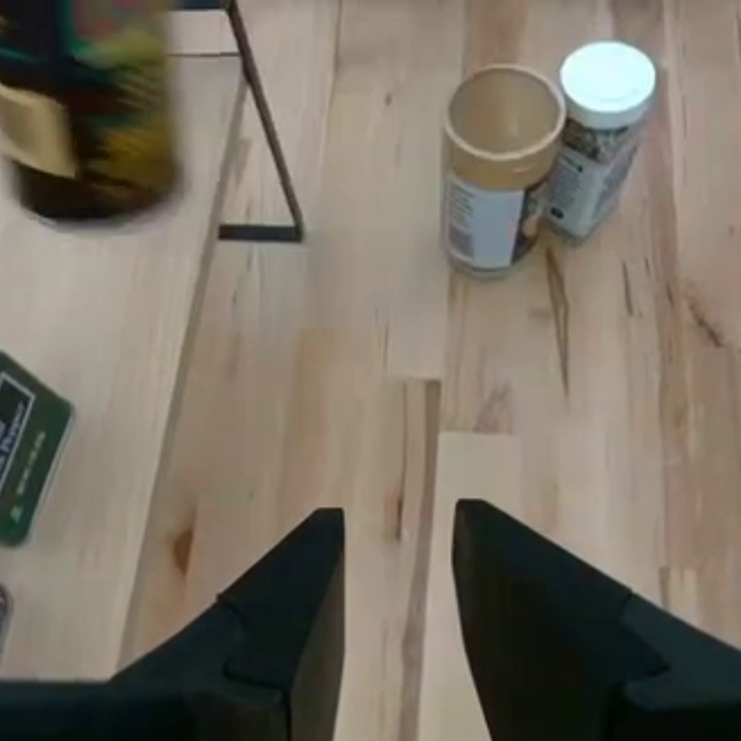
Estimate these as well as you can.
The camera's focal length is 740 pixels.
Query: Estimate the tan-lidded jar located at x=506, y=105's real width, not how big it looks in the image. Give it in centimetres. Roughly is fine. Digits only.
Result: 5
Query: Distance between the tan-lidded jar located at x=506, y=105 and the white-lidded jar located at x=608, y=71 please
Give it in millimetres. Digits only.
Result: 52
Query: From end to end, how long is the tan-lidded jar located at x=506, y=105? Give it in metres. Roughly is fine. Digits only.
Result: 0.11
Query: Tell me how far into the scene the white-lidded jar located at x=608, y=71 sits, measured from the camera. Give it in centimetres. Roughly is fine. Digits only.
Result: 36
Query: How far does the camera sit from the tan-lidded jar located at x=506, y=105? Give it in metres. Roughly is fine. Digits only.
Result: 0.36
